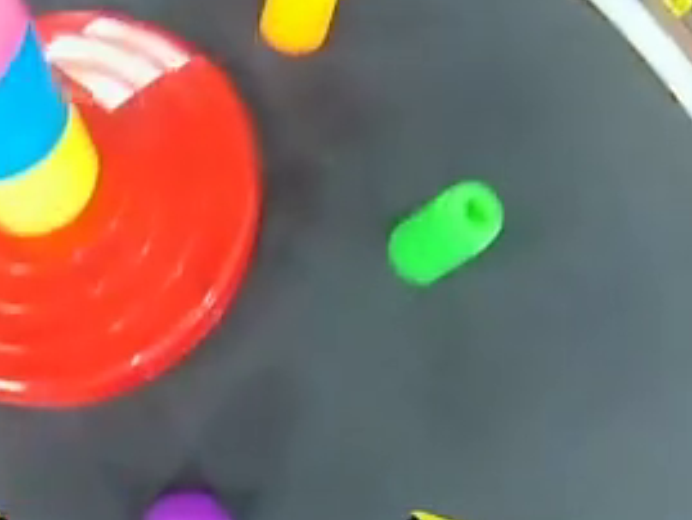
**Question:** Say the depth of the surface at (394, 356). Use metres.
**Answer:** 0.223 metres

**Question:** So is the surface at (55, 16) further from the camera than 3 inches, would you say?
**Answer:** yes

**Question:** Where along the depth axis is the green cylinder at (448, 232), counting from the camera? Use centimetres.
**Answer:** 19.4 centimetres

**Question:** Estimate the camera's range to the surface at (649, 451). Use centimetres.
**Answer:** 25.3 centimetres

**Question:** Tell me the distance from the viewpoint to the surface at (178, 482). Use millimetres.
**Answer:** 185 millimetres

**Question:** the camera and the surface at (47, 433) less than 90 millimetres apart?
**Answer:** no

